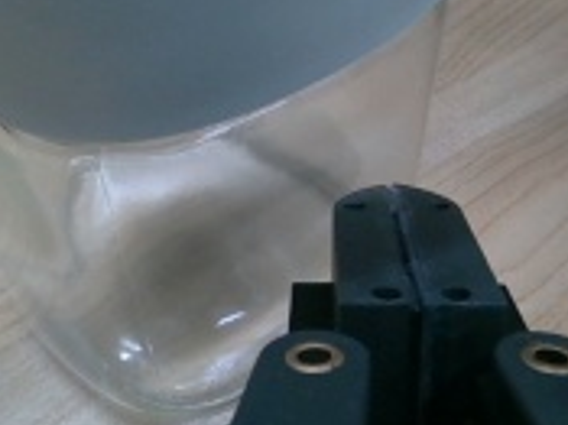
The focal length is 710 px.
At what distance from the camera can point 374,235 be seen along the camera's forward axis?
107 millimetres

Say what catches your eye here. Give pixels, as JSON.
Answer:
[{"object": "jar", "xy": [157, 128]}]

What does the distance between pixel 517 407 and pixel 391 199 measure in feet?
0.22

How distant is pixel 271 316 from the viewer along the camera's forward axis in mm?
237

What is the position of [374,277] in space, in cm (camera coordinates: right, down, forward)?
(1.2, 0.8, 9.0)

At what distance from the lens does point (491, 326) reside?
0.08 meters

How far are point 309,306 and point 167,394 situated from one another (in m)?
0.10

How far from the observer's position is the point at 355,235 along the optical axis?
0.11m

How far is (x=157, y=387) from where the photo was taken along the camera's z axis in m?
0.19

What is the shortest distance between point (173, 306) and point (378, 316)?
5.74 inches

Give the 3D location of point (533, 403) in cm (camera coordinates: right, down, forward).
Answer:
(2.4, 1.8, 6.5)

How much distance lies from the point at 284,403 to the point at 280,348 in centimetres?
1.0

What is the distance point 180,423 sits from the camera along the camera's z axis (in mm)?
184

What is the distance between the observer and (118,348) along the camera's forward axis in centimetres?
19.8

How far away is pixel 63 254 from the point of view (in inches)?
8.67
